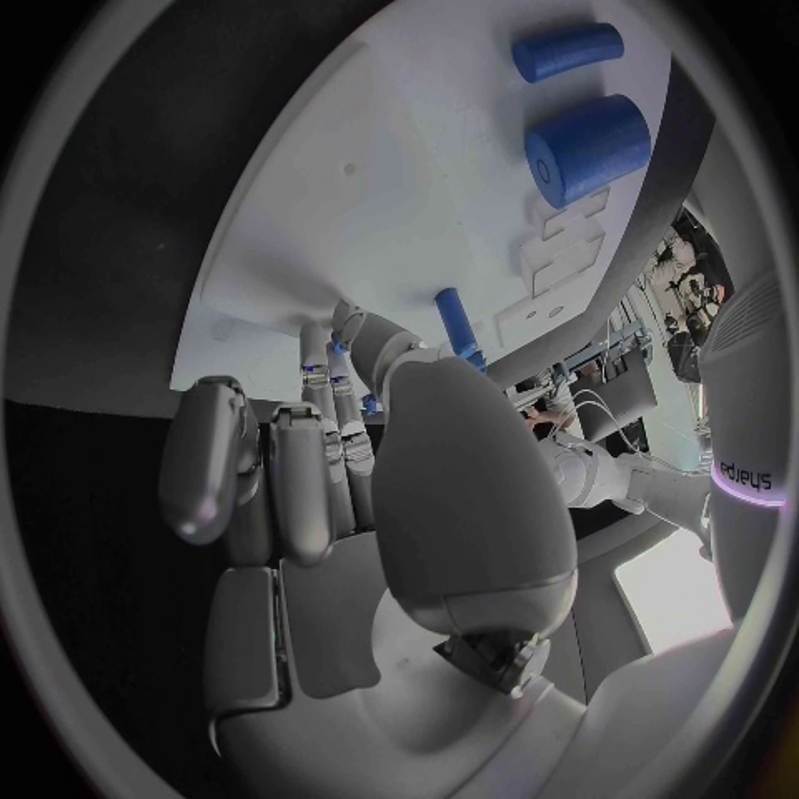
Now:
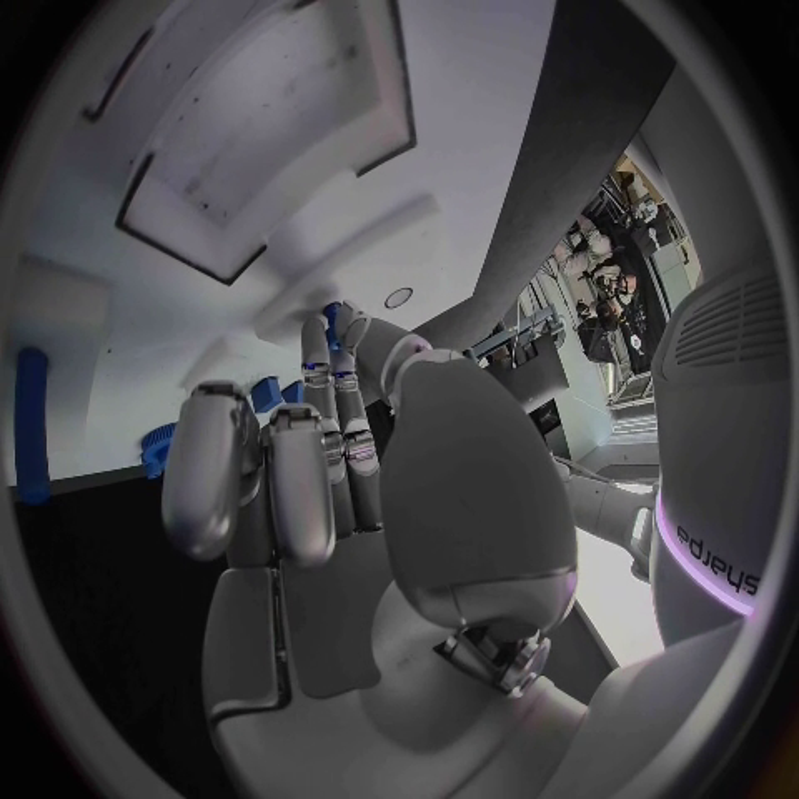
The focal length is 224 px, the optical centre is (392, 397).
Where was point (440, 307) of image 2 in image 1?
[565, 320]
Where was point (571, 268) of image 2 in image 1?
[658, 279]
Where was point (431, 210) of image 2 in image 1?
[580, 274]
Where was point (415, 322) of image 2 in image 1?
[550, 329]
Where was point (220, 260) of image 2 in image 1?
[535, 291]
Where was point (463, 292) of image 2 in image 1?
[579, 310]
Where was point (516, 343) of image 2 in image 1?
[606, 358]
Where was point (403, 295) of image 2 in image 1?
[555, 312]
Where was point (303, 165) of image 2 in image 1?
[566, 269]
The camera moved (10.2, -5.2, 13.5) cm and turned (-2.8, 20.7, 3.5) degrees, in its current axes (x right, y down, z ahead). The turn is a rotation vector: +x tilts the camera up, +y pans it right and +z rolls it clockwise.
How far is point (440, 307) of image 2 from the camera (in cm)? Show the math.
In image 1: (565, 320)
Lens distortion: too large to triangulate
Estimated depth ≈ 23.2 cm
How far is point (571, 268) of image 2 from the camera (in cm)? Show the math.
In image 1: (658, 279)
Lens distortion: too large to triangulate
Estimated depth ≈ 178.6 cm
